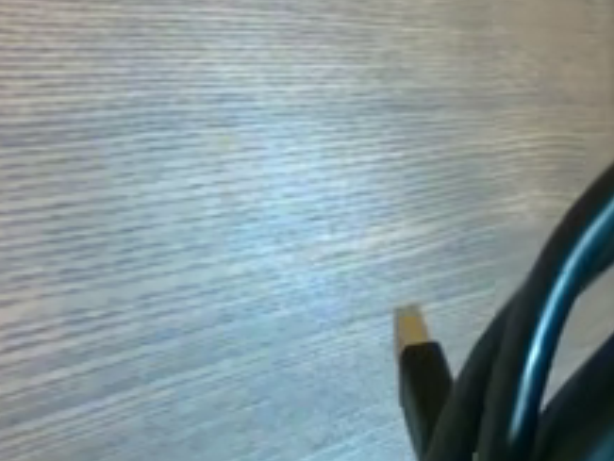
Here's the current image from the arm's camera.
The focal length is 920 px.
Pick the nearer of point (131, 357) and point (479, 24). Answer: Point (131, 357)
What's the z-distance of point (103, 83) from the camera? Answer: 256mm
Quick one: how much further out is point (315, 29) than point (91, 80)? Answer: 47mm
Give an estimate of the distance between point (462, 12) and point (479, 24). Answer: 11mm
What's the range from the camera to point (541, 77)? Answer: 382mm
